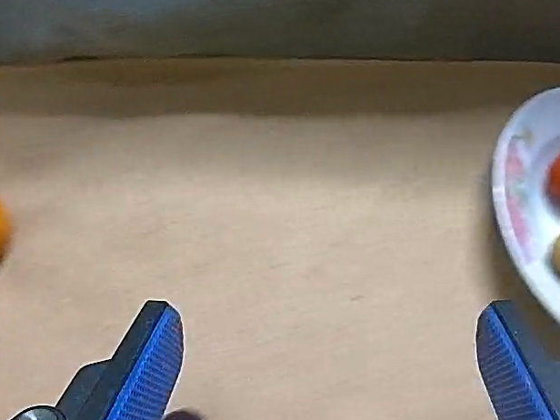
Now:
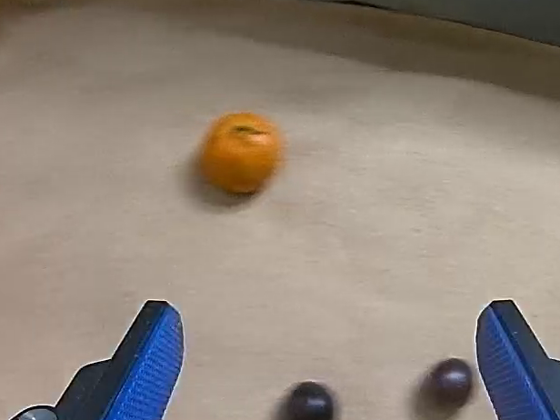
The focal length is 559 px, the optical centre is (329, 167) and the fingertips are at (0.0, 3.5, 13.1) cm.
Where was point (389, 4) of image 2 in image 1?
[106, 53]
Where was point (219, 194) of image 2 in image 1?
out of view
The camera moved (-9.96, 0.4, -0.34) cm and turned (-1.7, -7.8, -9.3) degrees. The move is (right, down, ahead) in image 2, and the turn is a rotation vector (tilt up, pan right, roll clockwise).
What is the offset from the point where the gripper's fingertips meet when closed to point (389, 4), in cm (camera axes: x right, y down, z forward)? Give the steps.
Same point in image 1: (106, 53)
Lens distortion: too large to triangulate
Depth by eye ≈ 27.8 cm
Right of the camera ≈ 3.1 cm
Down from the camera ≈ -8.4 cm
From the fingertips = (right, down, depth) - fingertips = (3.1, -8.4, 27.8) - (0.0, 3.5, 13.1) = (3.1, -11.9, 14.7) cm
If I closed now, would that point be between the fingertips? no
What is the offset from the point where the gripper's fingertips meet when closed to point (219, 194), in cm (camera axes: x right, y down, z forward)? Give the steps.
Same point in image 1: out of view, so can't triangulate
Depth by eye ≈ 25.9 cm
Right of the camera = (x - centre x) × depth / focal length = (219 - 329) × 25.9 / 559 = -5.1 cm
Down from the camera = (y - centre y) × depth / focal length = (194 - 167) × 25.9 / 559 = 1.3 cm
From the fingertips = (right, down, depth) - fingertips = (-5.1, 1.3, 25.9) - (0.0, 3.5, 13.1) = (-5.1, -2.2, 12.8) cm
If I closed now, would that point be between the fingertips? no
